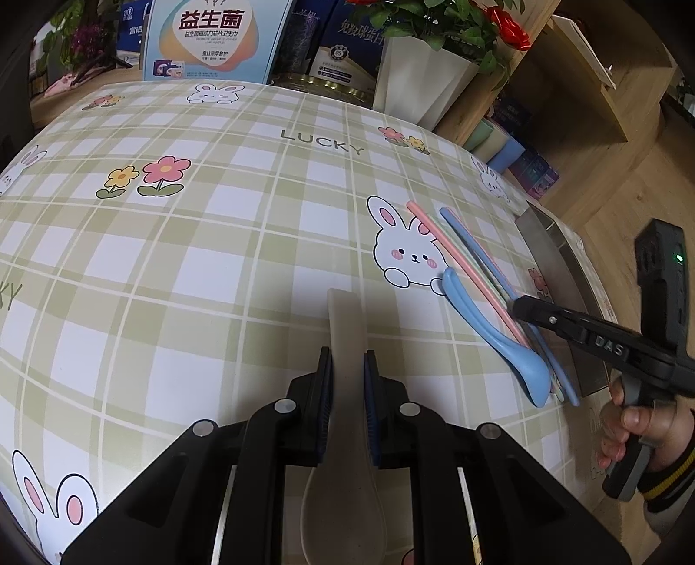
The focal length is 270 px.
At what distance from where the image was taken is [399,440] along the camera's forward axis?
0.070 m

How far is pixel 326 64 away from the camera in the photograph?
1.532 feet

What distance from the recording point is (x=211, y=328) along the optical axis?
0.118 metres

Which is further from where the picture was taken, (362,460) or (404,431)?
(362,460)

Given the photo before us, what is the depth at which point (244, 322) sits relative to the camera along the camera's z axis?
12.6cm

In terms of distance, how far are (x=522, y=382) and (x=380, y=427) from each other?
16.8 cm

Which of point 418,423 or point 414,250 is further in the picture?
point 414,250

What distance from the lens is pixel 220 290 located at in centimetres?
13.0

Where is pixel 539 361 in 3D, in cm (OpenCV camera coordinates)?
(15.5, 5.7, 16.7)

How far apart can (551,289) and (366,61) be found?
0.619 metres

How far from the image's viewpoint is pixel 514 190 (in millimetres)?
441

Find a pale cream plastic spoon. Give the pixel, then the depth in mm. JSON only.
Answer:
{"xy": [345, 435], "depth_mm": 99}

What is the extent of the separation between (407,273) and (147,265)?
0.168m

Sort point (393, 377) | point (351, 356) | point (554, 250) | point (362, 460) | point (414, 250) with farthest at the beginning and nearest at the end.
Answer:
point (554, 250) → point (414, 250) → point (393, 377) → point (351, 356) → point (362, 460)

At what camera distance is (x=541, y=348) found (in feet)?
0.662

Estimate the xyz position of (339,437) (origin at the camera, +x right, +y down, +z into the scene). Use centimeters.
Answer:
(-0.3, 6.1, 9.8)

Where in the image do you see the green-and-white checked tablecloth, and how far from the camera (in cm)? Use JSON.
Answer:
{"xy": [174, 261], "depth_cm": 12.7}

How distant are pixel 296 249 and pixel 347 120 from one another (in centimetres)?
25.8

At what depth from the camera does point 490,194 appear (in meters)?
0.360
